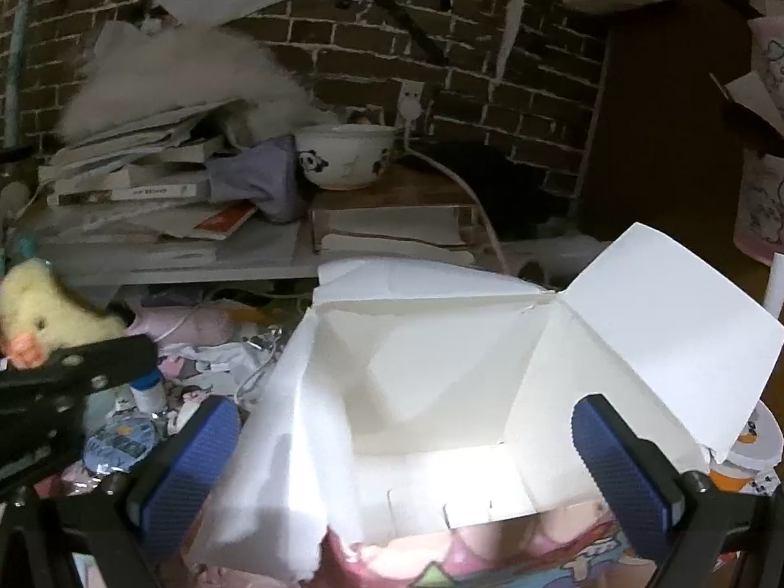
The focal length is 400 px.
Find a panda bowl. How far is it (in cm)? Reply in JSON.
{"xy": [341, 157], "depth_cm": 37.1}
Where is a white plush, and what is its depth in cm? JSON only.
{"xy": [179, 67], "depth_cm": 39.8}
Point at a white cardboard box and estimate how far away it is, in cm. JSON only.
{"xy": [416, 405], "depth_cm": 25.9}
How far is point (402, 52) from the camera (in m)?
0.593
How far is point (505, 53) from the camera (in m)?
0.616
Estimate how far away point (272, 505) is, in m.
0.110
